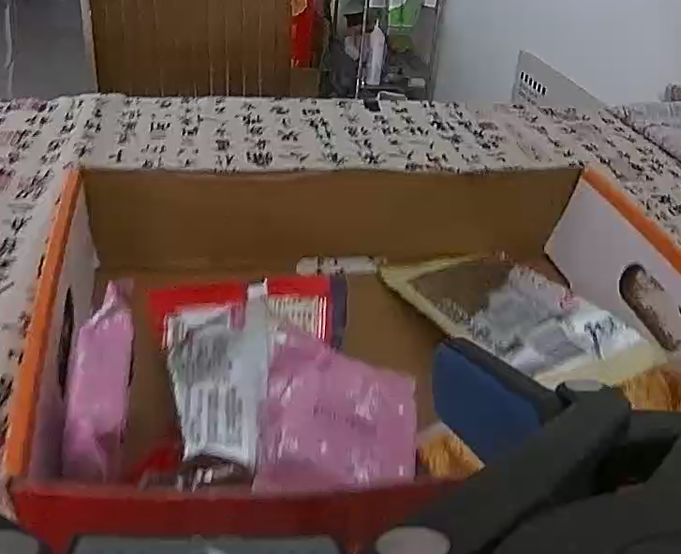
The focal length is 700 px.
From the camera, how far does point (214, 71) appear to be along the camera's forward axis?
3.803ft

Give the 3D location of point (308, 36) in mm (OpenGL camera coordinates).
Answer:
(-77, 653, -1835)

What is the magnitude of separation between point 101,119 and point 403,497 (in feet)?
1.577

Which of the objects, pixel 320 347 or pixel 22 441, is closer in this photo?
pixel 22 441

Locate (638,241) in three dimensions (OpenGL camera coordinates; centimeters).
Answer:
(17.6, 1.5, -38.6)

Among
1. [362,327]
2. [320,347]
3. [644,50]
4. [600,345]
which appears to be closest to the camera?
[320,347]

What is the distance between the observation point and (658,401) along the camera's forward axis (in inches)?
12.16

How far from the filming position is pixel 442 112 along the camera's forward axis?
2.312 feet

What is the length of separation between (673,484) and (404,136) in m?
0.582

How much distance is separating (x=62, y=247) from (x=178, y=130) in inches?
12.41

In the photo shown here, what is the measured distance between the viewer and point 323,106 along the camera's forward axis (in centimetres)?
67.6

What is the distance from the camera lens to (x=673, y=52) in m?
1.085

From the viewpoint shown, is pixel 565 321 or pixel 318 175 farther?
pixel 318 175

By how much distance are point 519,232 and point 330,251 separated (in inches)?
5.04

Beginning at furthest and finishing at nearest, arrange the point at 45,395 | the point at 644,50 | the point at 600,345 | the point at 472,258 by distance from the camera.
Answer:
the point at 644,50 → the point at 472,258 → the point at 600,345 → the point at 45,395

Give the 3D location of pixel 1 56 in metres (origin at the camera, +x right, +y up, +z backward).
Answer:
(-1.575, 1.013, -2.887)

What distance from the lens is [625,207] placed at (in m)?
0.398

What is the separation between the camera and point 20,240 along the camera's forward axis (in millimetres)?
413

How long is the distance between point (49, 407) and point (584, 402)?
0.655 feet

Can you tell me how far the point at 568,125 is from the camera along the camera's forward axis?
0.717 metres

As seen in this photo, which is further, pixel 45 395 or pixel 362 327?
pixel 362 327

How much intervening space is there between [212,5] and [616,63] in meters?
0.779

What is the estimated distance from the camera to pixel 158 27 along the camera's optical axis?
42.38 inches
